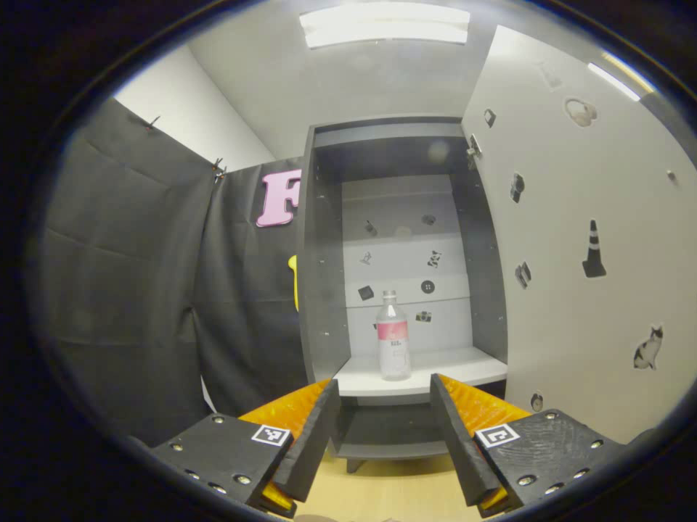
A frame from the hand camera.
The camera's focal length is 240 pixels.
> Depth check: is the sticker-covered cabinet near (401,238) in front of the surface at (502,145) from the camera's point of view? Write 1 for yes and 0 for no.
0
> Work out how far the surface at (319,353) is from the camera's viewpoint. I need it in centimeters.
Somewhere near 40.7 cm.
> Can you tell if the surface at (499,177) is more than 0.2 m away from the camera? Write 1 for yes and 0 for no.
1
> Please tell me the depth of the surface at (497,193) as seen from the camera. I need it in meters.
Approximately 0.335 m.
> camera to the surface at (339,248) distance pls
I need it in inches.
It's about 26.6 in away.
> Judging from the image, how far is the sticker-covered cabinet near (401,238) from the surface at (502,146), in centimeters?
Roughly 45.0 cm.
